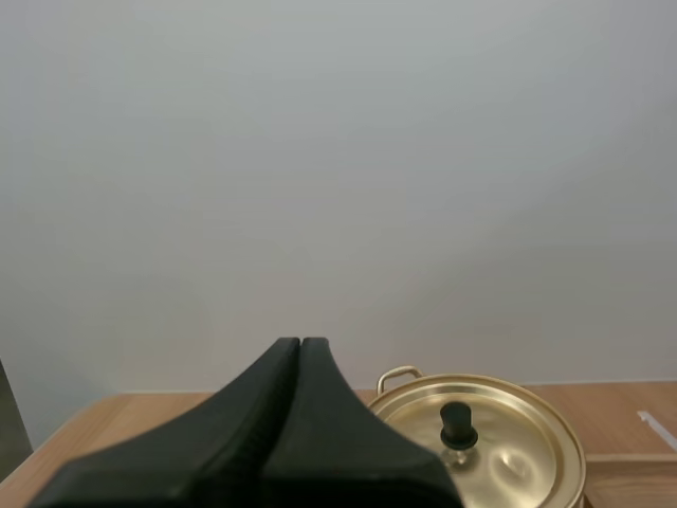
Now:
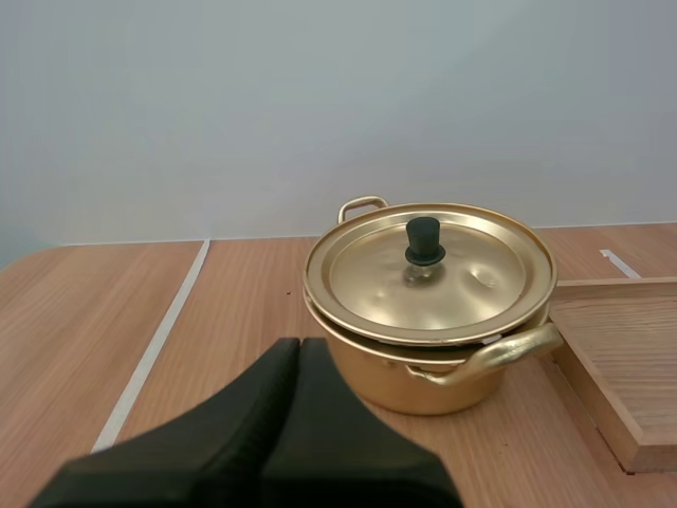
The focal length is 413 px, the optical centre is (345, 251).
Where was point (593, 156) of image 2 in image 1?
[617, 316]
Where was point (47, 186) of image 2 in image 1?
[122, 340]
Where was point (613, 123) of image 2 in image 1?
[630, 288]
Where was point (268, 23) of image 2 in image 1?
[319, 215]
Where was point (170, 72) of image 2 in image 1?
[236, 251]
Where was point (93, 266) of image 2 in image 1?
[152, 416]
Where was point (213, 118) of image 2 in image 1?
[268, 286]
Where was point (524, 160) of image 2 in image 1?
[550, 320]
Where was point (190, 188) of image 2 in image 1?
[244, 344]
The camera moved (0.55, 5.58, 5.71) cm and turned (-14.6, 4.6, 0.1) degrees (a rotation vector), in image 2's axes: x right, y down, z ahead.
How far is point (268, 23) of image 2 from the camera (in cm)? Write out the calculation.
Match in image 1: (319, 215)
Lens distortion: small
Corrected for the turn = (319, 215) rotated by (14.6, -4.6, -0.1) degrees = (283, 103)
Disparity in y = 103 - 23 = 80 px
Pixels from centre = 103 - 251 = -148 px
Depth = (focal length * move down - pixels from centre * move ahead) / disparity = (413 * 5.58 - (-148) * 5.71) / 80 = (2304.54 - (-845.08)) / 80 = 3149.62 / 80 = 39.4 cm
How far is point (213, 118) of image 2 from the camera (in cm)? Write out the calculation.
Match in image 1: (268, 286)
Lens distortion: small
Corrected for the turn = (268, 286) rotated by (14.6, -4.6, -0.1) degrees = (232, 180)
Disparity in y = 180 - 118 = 62 px
Pixels from centre = 180 - 251 = -71 px
Depth = (focal length * move down - pixels from centre * move ahead) / disparity = (413 * 5.58 - (-71) * 5.71) / 62 = (2304.54 - (-405.41)) / 62 = 2709.95 / 62 = 43.7 cm
